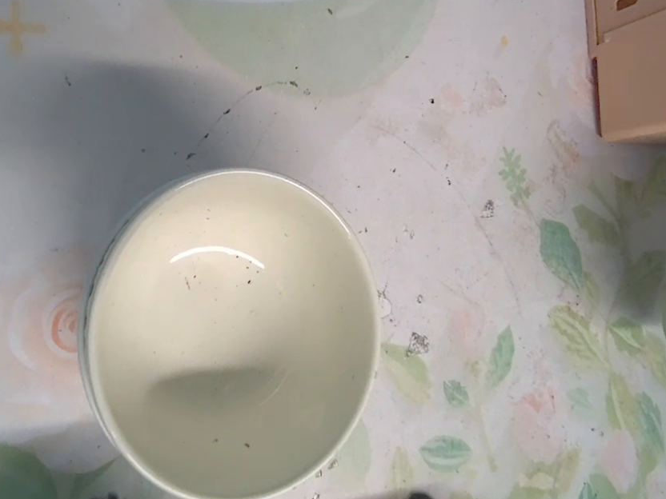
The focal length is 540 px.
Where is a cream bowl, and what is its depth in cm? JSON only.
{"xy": [231, 333], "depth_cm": 26.2}
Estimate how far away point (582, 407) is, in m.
0.36
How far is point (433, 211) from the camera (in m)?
0.33
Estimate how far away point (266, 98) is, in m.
0.29
